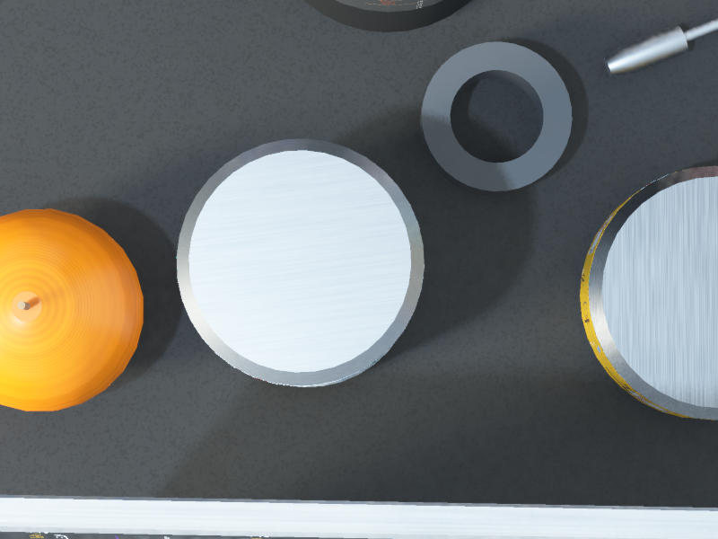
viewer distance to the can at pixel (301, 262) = 24 inches
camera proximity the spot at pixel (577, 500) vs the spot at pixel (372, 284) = the spot at pixel (372, 284)
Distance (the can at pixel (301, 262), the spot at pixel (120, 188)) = 5 inches
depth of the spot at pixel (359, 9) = 27 inches
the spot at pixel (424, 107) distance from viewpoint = 28 inches
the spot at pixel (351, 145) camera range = 29 inches
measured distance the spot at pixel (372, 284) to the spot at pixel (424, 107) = 4 inches
